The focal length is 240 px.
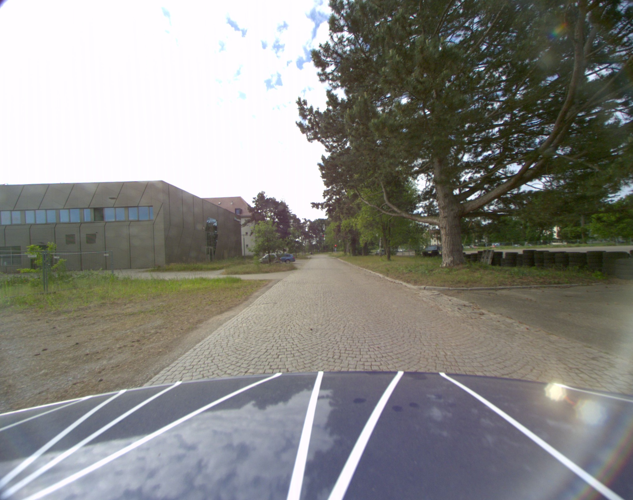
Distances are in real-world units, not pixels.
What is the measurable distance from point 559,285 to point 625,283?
2.93m

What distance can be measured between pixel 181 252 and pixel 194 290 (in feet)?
72.0

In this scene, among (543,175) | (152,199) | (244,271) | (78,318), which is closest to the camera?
(78,318)

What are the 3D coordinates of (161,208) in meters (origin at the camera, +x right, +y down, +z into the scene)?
(-17.42, -4.68, 27.12)

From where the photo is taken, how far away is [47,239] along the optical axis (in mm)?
27275

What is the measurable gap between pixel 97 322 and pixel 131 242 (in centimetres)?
2592

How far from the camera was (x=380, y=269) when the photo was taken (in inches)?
652

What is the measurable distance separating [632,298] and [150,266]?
3447cm

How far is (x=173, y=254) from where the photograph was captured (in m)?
28.6

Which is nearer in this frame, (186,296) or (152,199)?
(186,296)

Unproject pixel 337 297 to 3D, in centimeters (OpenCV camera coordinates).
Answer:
(78, 172, 850)

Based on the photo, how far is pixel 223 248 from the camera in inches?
1711

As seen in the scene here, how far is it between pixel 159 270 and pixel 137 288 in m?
12.6

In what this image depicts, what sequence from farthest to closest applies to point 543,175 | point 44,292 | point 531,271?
point 531,271 > point 44,292 > point 543,175

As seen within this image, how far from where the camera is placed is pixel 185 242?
102 ft

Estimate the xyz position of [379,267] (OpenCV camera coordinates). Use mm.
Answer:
(4828, 1303, 17821)

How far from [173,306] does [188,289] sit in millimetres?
2979

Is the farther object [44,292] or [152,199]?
[152,199]

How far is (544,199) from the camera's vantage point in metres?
7.35

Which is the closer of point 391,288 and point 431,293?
point 431,293

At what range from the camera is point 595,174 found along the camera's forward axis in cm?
585

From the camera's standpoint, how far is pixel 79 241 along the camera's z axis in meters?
27.1

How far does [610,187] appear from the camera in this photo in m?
4.56
